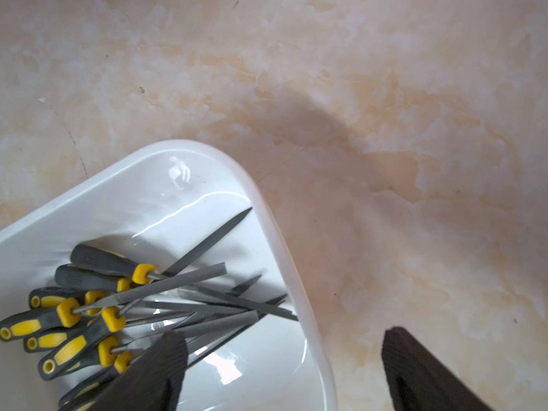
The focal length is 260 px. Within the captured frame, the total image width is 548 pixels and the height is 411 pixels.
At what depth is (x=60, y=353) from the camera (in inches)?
7.12

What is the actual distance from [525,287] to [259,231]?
163 millimetres

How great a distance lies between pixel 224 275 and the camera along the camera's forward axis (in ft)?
0.61

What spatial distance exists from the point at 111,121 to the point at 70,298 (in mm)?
129

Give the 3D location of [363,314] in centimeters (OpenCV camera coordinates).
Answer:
(5.8, 6.5, 16.6)

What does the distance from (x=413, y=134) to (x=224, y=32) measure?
154 mm

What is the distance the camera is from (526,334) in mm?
146

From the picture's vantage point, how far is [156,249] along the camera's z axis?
20.0cm

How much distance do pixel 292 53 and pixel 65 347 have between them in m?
0.25

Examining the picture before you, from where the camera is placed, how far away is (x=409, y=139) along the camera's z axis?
0.17 meters

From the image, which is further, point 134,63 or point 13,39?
point 13,39

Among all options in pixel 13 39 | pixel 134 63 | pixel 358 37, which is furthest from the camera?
pixel 13 39

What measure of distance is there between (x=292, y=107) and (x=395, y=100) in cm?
6.8

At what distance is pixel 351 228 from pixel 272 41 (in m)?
0.14

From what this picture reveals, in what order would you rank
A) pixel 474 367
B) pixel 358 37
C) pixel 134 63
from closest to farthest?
pixel 474 367
pixel 358 37
pixel 134 63

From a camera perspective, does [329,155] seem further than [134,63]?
No

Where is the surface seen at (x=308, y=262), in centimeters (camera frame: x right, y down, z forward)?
(2.4, 3.5, 17.5)

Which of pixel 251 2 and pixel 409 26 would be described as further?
pixel 251 2

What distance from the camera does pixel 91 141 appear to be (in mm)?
218

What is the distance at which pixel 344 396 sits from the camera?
0.17m

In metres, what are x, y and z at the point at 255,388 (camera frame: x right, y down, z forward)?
(-0.012, 0.116, 0.179)

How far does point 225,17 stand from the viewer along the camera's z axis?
0.650 ft

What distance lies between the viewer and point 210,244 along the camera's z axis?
19.0cm
